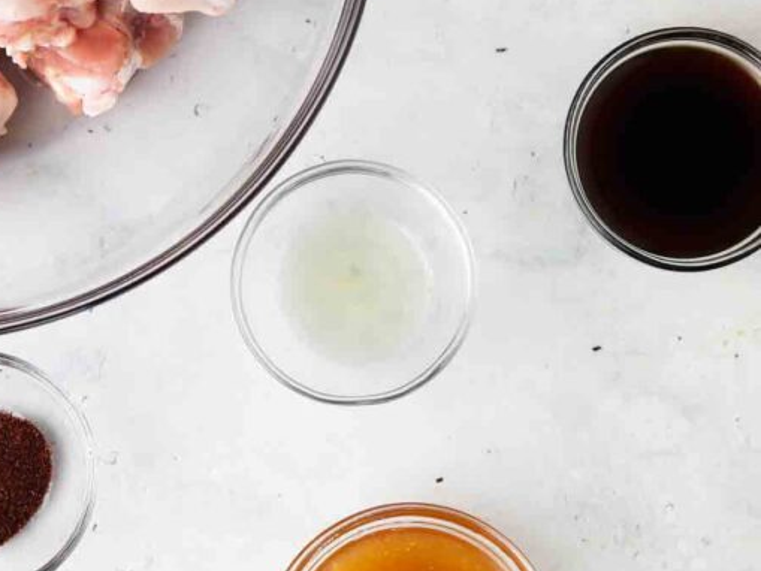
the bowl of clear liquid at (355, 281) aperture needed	0.072 m
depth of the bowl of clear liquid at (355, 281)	0.646 m
